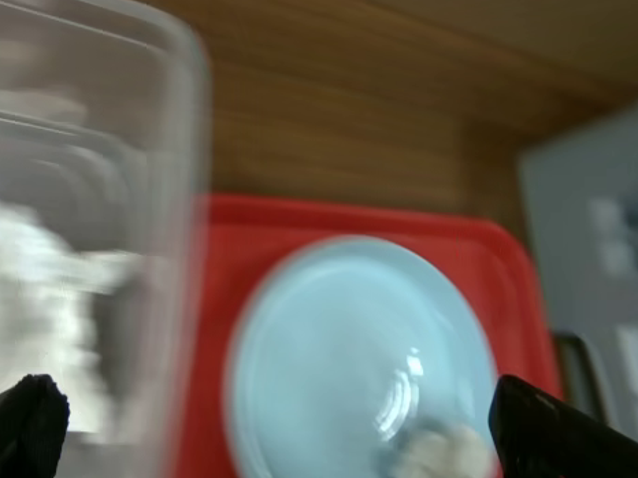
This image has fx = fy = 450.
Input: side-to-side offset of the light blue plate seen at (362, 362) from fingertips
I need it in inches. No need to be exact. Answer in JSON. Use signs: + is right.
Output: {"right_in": 2}
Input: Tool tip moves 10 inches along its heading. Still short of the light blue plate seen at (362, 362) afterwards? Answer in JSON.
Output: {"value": false}
